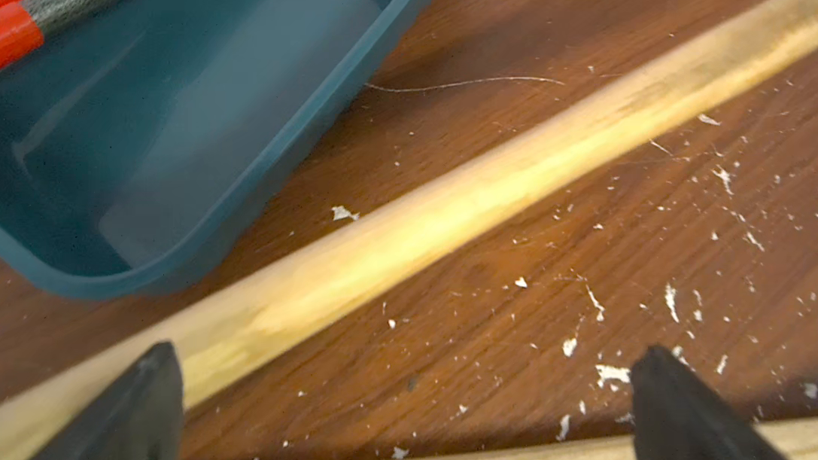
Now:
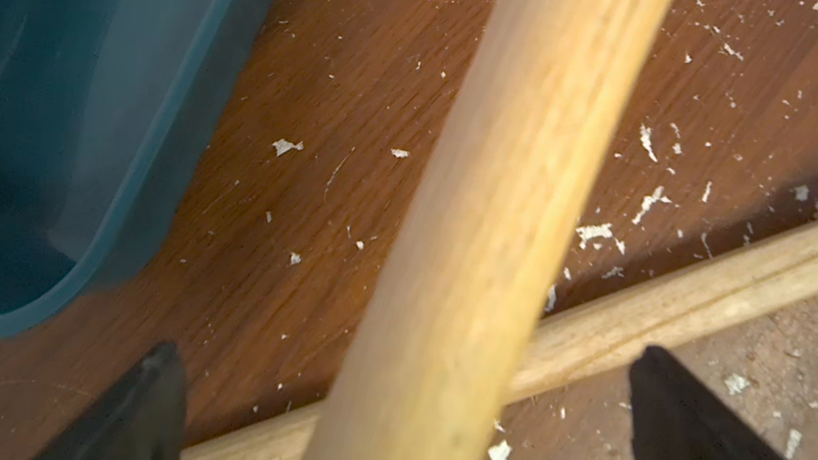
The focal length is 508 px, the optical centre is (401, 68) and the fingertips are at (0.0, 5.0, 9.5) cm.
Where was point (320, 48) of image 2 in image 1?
[391, 137]
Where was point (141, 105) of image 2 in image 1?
[222, 141]
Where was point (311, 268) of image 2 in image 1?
[341, 333]
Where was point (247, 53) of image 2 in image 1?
[332, 124]
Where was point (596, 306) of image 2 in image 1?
[609, 442]
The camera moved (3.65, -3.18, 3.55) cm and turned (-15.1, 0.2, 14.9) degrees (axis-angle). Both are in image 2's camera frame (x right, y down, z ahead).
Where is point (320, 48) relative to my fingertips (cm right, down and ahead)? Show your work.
Match in image 1: (391, 137)
Lens distortion: small
With the camera's turn undone = (391, 137) rotated by (15.1, -0.2, -14.9) degrees = (390, 4)
Shift in x = 390 - 320 = 70 px
Pixels from centre = 390 - 401 = -11 px
Depth = (focal length * move right - pixels from centre * move ahead) / shift = (508 * 3.65 - (-11) * 3.55) / 70 = (1854.2 - (-39.05)) / 70 = 1893.25 / 70 = 27.0 cm
Right of the camera = (x - centre x) * depth / focal length = (320 - 401) * 27.0 / 508 = -4.3 cm
Down from the camera = (y - centre y) * depth / focal length = (48 - 68) * 27.0 / 508 = -1.1 cm
From the fingertips = (right, down, depth) - fingertips = (-4.3, -1.1, 27.0) - (0.0, 5.0, 9.5) = (-4.3, -6.1, 17.5) cm
Between the fingers? no
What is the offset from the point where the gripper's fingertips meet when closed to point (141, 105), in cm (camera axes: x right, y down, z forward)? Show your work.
Match in image 1: (222, 141)
Lens distortion: small
With the camera's turn undone = (222, 141) rotated by (15.1, -0.2, -14.9) degrees = (230, 51)
Shift in x = 230 - 141 = 89 px
Pixels from centre = 230 - 401 = -171 px
Depth = (focal length * move right - pixels from centre * move ahead) / shift = (508 * 3.65 - (-171) * 3.55) / 89 = (1854.2 - (-607.05)) / 89 = 2461.25 / 89 = 27.7 cm
Right of the camera ~ -14.3 cm
Down from the camera ~ 1.8 cm
From the fingertips = (right, down, depth) - fingertips = (-14.3, 1.8, 27.7) - (0.0, 5.0, 9.5) = (-14.3, -3.2, 18.2) cm
Between the fingers? no
